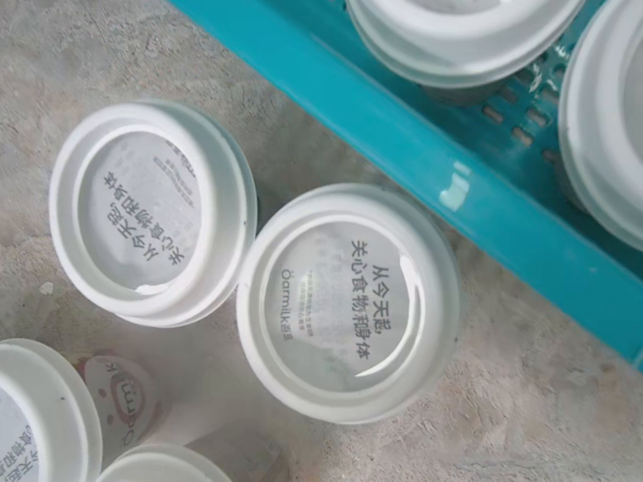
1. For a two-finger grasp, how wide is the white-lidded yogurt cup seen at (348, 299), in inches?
Looks like 2.7 in.
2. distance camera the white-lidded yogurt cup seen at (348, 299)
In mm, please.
That's 144 mm.
